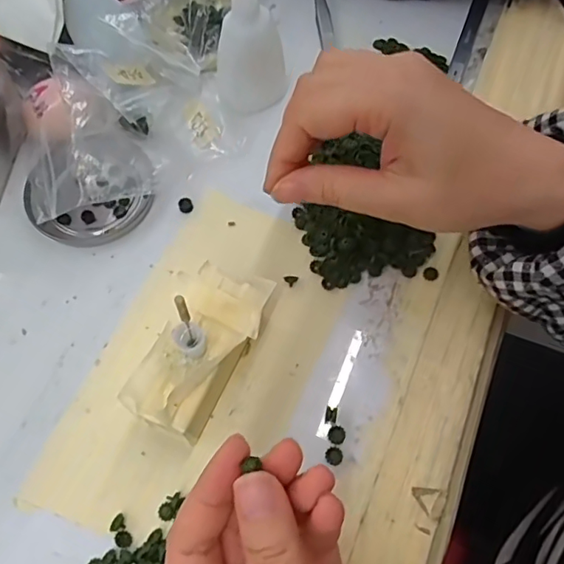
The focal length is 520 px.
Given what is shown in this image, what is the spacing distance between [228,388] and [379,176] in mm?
135

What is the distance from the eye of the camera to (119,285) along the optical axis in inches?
12.09

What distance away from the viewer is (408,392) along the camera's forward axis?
0.907 ft

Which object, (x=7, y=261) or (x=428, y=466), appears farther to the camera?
(x=7, y=261)

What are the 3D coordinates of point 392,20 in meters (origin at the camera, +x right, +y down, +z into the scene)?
(0.083, -0.197, 0.392)

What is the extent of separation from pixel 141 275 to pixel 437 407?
182 millimetres

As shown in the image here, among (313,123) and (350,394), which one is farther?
(350,394)

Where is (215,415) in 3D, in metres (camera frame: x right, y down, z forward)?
(-0.035, 0.070, 0.274)

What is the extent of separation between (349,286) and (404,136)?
0.108 m

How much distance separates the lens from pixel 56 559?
0.816 ft

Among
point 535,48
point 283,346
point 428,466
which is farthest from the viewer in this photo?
point 535,48

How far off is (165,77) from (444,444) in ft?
0.934

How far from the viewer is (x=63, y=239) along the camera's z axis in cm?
31.7

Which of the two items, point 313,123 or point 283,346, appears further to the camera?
point 283,346

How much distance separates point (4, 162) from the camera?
339 mm

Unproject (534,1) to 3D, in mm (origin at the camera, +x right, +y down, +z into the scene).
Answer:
(186, -207, 385)

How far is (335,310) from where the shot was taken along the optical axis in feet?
0.972

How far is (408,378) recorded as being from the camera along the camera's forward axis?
279 mm

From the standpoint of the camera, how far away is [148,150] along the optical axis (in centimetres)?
34.2

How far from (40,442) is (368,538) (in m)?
0.173

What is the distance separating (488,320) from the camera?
0.292 meters

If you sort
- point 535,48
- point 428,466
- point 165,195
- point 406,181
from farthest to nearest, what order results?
point 535,48 > point 165,195 > point 428,466 > point 406,181

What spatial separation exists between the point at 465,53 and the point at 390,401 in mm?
256
